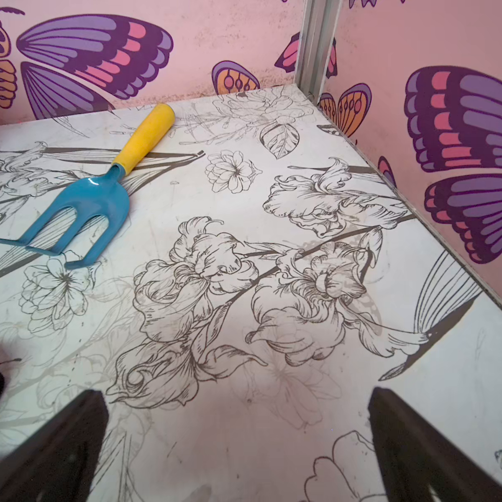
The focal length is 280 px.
- What movement along the gripper's own three axes takes its tips to the blue garden fork, in centimeters?
= left by 12.5, up by 1.4 and forward by 17.7
